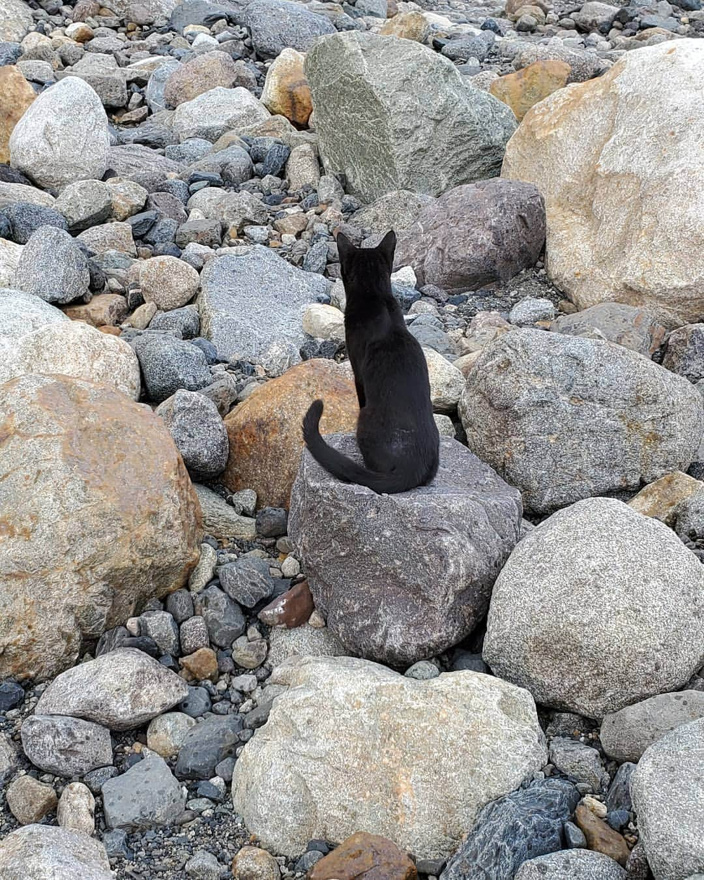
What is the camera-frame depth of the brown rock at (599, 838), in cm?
290.4
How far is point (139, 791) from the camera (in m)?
3.33
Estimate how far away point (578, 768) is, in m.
3.29
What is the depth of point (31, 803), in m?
3.31
